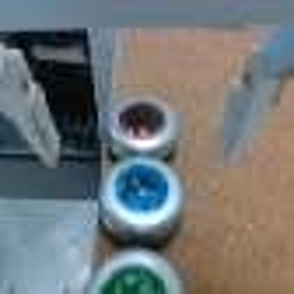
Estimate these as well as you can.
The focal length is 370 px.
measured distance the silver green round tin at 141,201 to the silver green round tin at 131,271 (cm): 5.5
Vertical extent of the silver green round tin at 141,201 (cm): 4.4
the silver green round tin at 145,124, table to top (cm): 4.2
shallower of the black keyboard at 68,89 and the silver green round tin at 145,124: silver green round tin
